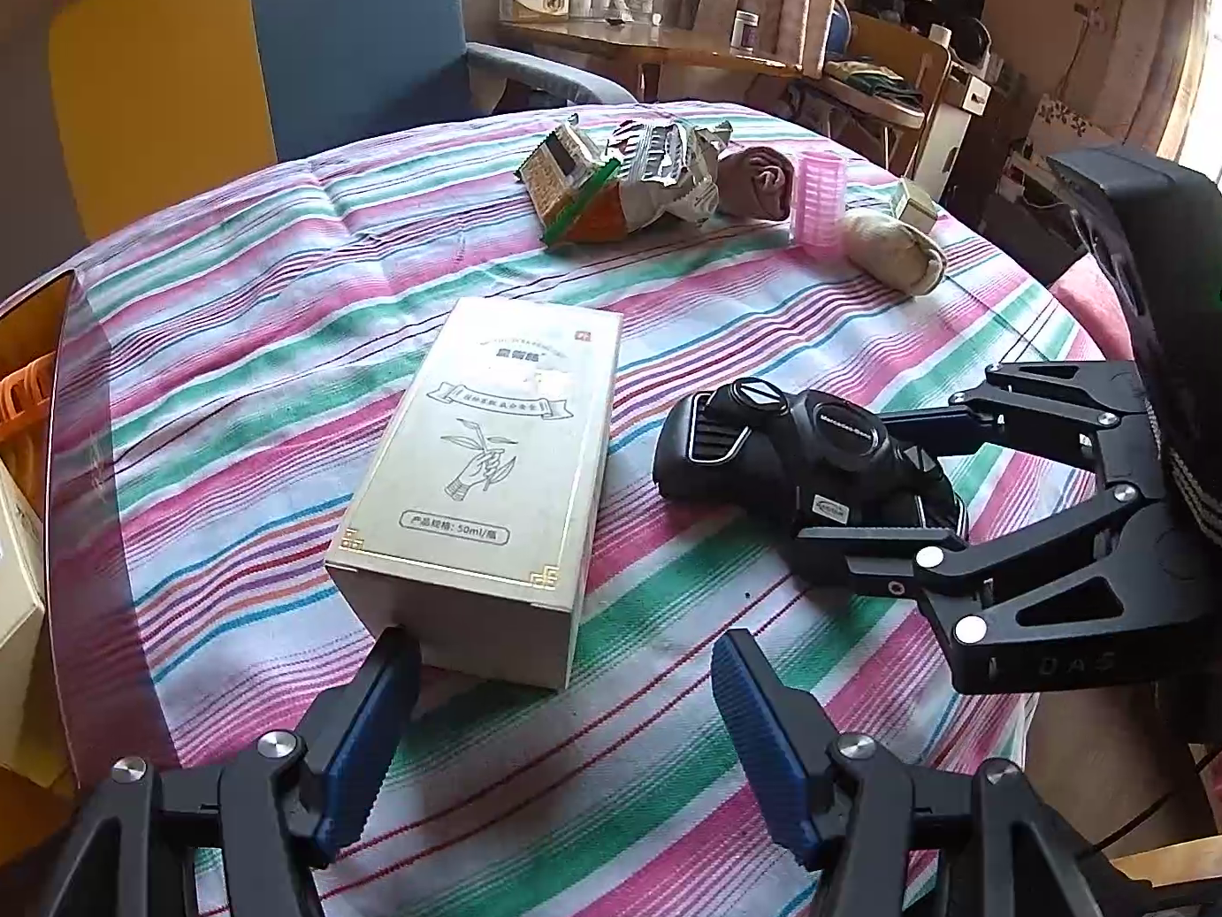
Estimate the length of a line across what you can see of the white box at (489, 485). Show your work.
Actual span ≈ 4.8 cm
Opposite edges: (370, 466), (596, 502)
Span in the image = sqrt((596 - 370)^2 + (502 - 466)^2) = 229 px
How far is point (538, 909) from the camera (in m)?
0.101
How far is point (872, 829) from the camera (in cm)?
5.4
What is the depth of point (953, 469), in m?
0.192
